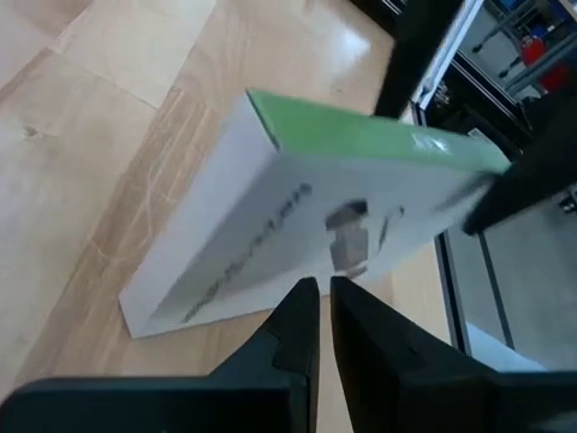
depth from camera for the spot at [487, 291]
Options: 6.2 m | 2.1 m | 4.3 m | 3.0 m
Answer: 2.1 m
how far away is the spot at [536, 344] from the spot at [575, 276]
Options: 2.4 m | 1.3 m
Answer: 1.3 m
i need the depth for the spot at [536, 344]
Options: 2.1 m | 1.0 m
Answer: 2.1 m
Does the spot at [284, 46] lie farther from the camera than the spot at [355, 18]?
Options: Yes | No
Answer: No
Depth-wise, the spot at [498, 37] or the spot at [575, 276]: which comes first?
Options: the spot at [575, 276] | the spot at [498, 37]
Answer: the spot at [575, 276]
